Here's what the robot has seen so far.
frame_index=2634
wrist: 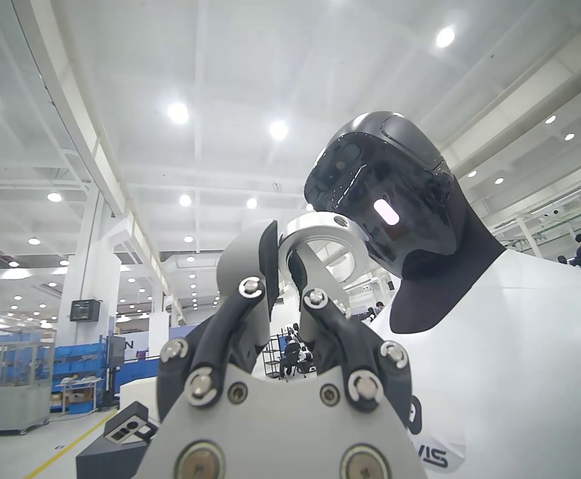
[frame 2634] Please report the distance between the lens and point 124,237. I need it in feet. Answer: 18.8 ft
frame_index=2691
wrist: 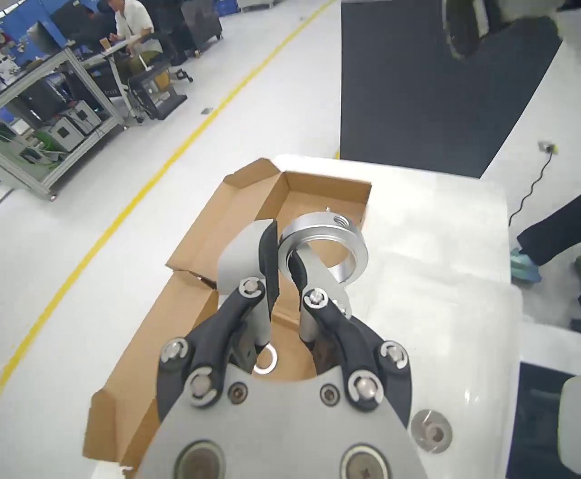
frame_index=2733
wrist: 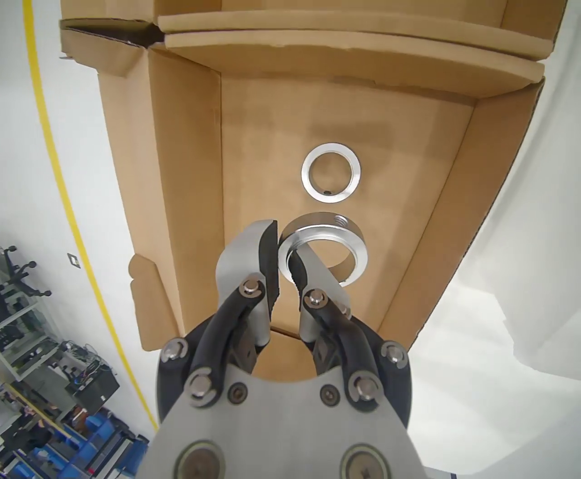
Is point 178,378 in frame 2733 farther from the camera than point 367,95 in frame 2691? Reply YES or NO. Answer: NO
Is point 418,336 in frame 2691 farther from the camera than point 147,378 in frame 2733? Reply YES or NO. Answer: NO
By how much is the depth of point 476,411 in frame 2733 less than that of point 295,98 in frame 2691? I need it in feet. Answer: 6.4 ft
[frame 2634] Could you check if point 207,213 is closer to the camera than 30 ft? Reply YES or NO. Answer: YES
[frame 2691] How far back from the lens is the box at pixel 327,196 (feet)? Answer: 1.8 ft
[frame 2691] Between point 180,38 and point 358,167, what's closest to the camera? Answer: point 358,167
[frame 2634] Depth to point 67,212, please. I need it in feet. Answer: 17.6 ft
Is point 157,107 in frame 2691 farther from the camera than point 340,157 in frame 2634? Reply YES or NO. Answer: YES
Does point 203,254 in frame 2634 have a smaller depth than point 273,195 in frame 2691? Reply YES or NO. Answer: NO
